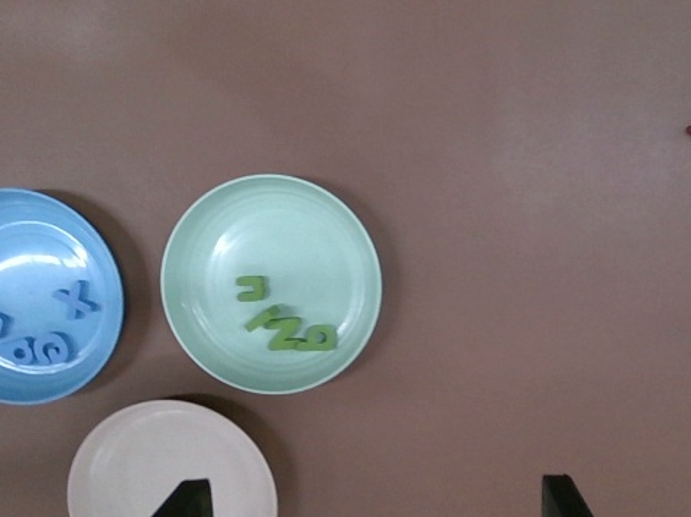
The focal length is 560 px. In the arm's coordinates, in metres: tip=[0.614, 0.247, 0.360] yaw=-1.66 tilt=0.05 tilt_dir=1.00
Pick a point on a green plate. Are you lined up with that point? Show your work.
Green plate: pixel (279, 228)
Spot straight below the gripper: (417, 307)
Gap right in the picture: about -0.125 m
Gap up in the picture: about 0.074 m
Picture right, in the arm's axes = (cos(yaw), sin(yaw)) = (cos(-1.66), sin(-1.66)) = (-0.089, -0.996)
Picture up, in the arm's axes = (-sin(yaw), cos(yaw)) = (0.996, -0.089)
Move = gap right * picture right + gap up * picture up = -0.125 * (-0.089, -0.996) + 0.074 * (0.996, -0.089) = (0.085, 0.118) m
New position = tip + move = (0.614, 0.247) + (0.085, 0.118) = (0.699, 0.365) m
Distance to move = sqrt(0.085^2 + 0.118^2) = 0.145 m
Lined up (within 0.02 m)? 0.145 >= 0.02, so no
